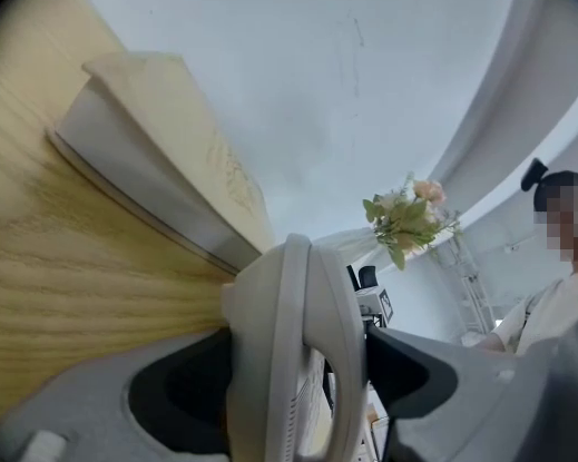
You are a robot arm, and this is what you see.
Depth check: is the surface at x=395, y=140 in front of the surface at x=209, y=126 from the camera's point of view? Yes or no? No.
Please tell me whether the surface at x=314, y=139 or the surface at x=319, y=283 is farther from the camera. surface at x=314, y=139
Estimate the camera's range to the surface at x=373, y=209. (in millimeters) 307
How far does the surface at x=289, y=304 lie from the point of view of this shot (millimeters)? 67
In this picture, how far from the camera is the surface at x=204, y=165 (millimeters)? 118
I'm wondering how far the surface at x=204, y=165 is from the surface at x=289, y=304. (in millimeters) 114
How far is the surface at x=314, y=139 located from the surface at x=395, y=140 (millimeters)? 203
